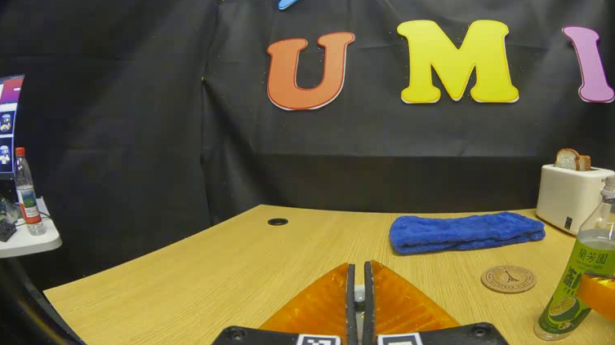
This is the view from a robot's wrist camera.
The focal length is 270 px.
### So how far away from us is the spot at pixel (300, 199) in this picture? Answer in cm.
82.4 centimeters

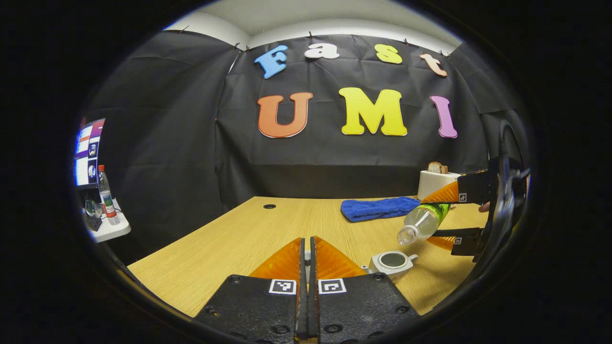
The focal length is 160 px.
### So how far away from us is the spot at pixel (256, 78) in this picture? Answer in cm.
75.6 centimeters

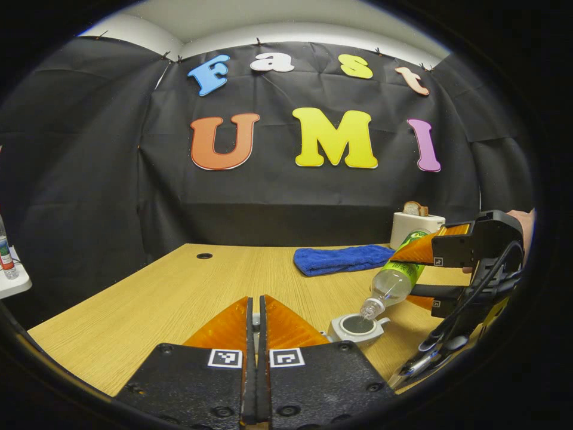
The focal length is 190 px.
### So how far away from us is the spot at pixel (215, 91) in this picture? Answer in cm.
70.5 centimeters

